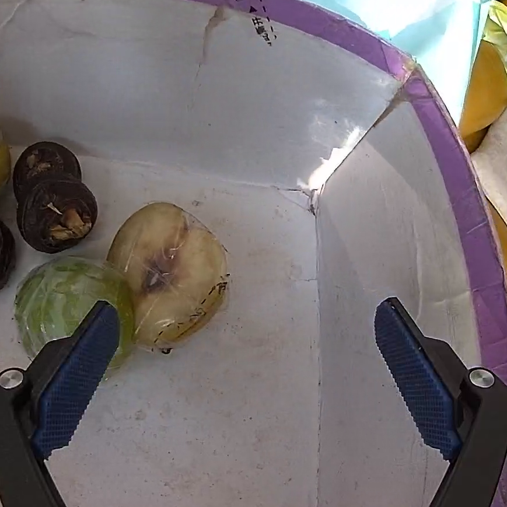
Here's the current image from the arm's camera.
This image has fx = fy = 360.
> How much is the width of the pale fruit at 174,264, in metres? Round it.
Roughly 0.04 metres.
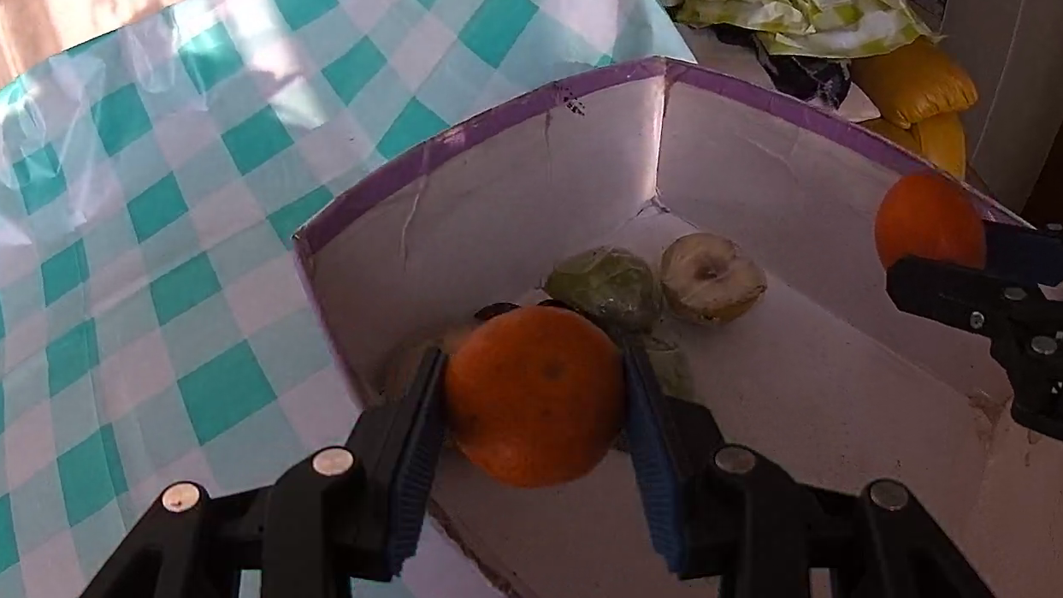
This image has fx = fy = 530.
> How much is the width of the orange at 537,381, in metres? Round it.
Roughly 0.04 metres.
